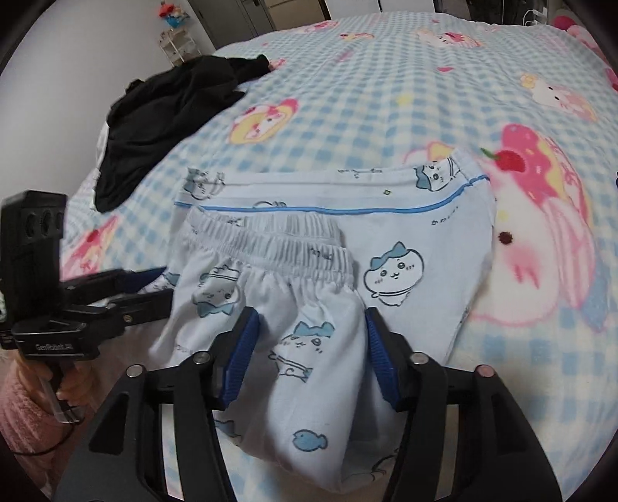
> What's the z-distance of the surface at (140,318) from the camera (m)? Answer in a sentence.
The surface at (140,318) sits about 0.114 metres away.
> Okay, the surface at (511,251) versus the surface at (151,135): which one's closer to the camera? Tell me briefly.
Looks like the surface at (511,251).
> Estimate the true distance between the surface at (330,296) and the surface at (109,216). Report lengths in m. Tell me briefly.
Estimated: 0.429 metres.
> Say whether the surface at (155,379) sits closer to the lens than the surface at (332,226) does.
yes
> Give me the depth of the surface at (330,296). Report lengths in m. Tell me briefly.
Looks like 0.119 metres.
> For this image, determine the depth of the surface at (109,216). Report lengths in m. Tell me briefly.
Around 0.315 metres.
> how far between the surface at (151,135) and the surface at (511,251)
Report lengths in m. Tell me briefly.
Roughly 0.511 metres.
